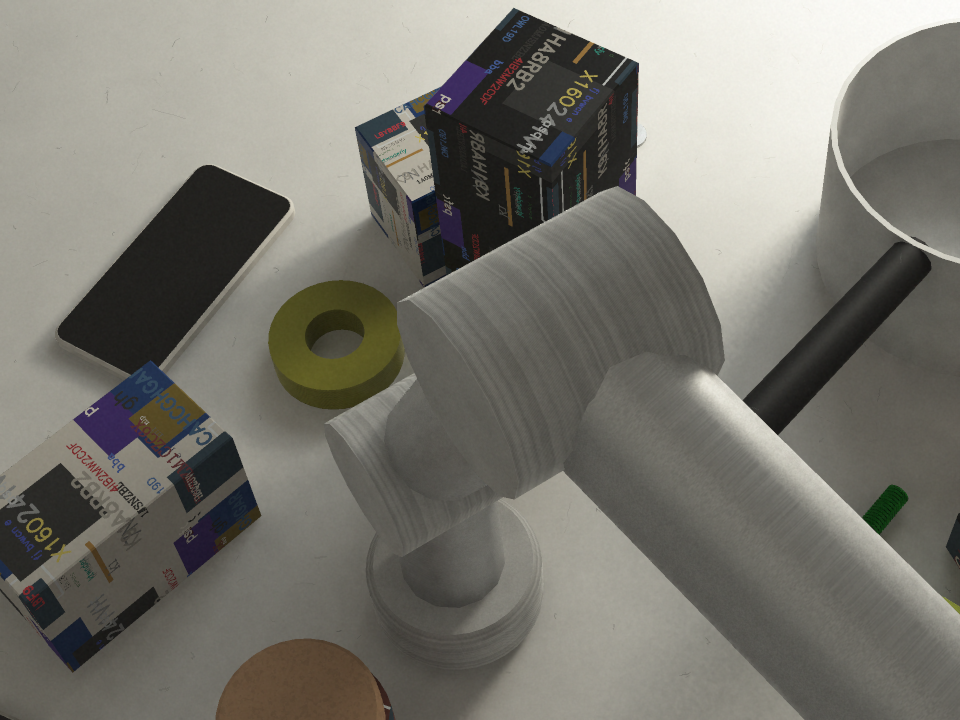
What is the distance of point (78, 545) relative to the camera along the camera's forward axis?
2.410ft

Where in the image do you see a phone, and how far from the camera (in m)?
[175,273], 0.907 m

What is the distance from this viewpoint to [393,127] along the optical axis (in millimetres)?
866

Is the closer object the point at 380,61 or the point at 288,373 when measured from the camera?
the point at 288,373

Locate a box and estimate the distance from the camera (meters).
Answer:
(117, 513), 0.743 meters

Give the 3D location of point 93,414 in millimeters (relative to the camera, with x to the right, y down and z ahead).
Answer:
(-184, 26, 774)

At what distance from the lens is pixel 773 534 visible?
1.381ft

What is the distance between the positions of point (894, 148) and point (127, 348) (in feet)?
1.463

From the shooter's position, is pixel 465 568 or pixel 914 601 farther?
pixel 465 568

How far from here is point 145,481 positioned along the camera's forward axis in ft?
2.464

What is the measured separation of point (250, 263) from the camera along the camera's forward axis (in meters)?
0.910

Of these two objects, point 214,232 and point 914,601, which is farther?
point 214,232

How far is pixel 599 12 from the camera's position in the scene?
101.1cm

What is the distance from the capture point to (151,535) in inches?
29.99

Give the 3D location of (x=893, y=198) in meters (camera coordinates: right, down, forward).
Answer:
(0.232, -0.090, 0.909)

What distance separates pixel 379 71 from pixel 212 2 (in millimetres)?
129

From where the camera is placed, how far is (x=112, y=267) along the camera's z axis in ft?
2.993

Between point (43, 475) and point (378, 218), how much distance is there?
25.6cm

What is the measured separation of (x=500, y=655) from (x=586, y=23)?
426mm
